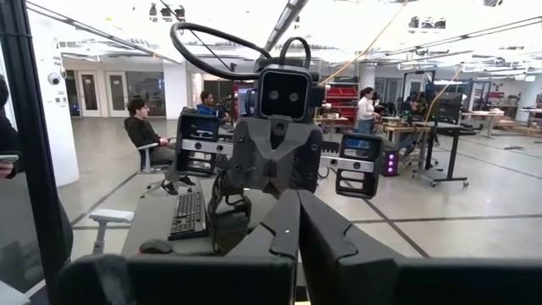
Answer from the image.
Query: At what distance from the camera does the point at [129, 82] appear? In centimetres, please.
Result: Approximately 529.2 centimetres.
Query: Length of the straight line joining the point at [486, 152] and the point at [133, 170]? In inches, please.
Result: approx 276.0 inches
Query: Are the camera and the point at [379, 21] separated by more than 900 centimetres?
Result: No.
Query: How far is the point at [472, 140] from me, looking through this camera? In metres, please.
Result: About 6.292 metres.
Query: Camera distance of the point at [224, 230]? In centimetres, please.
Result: Roughly 58.1 centimetres from the viewpoint.
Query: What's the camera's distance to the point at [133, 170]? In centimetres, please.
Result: Its depth is about 428.3 centimetres.
